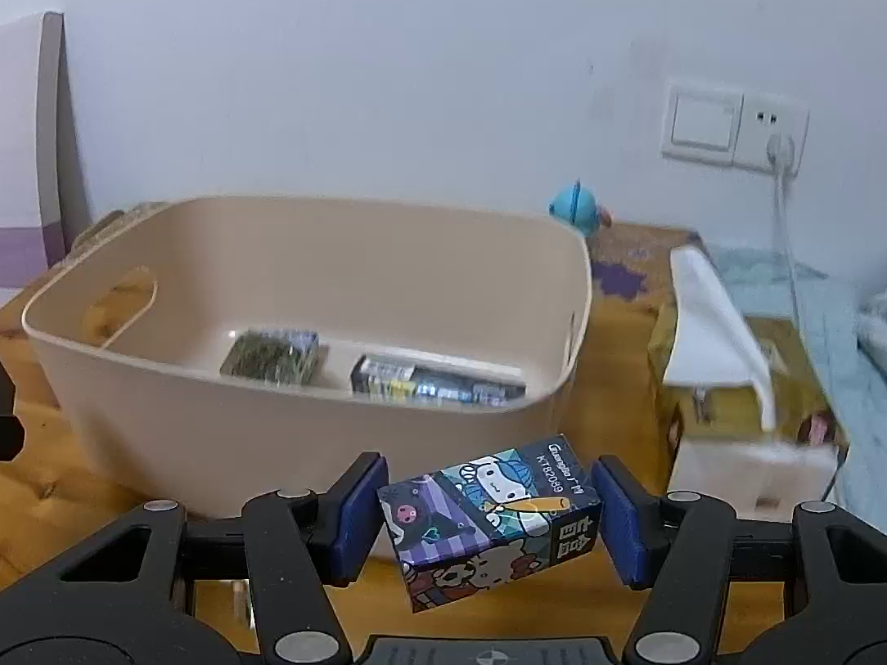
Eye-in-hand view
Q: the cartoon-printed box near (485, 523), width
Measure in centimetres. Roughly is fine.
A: Looks like 3 centimetres.
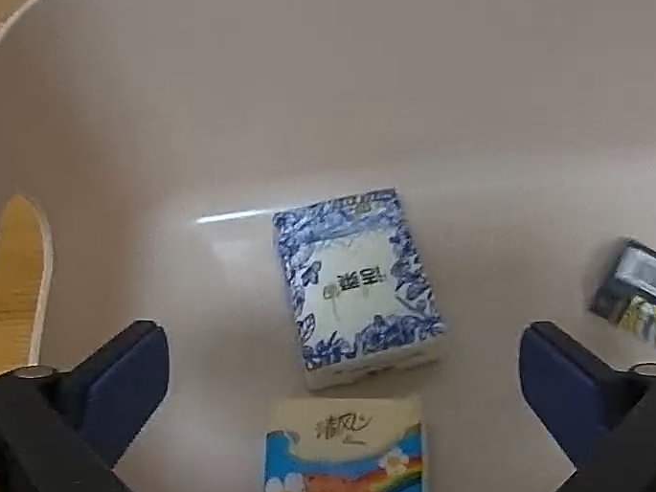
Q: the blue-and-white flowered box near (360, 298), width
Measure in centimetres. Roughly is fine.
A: Looks like 4 centimetres.
